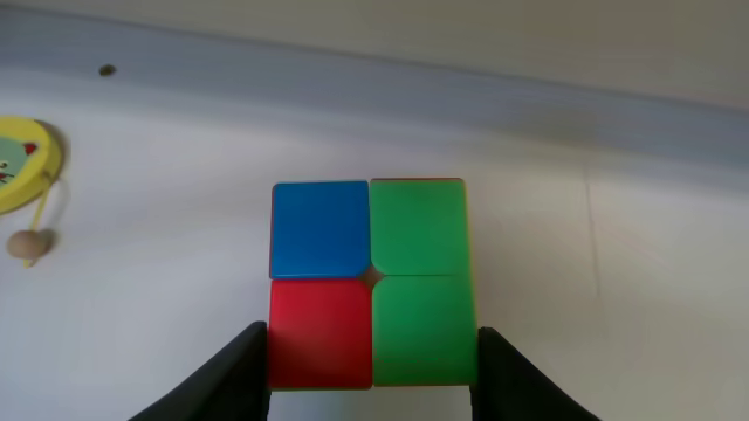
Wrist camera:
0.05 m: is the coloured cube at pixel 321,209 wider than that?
No
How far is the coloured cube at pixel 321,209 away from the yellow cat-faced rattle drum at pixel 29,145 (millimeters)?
170 mm
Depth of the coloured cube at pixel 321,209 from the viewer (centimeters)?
9.1 cm
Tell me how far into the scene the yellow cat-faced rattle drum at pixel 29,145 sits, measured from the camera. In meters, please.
0.174 m
